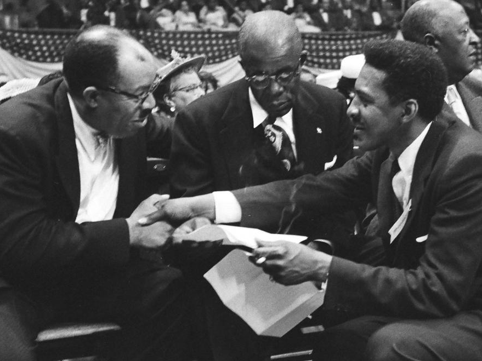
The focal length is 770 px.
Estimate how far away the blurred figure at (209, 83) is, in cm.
916.4
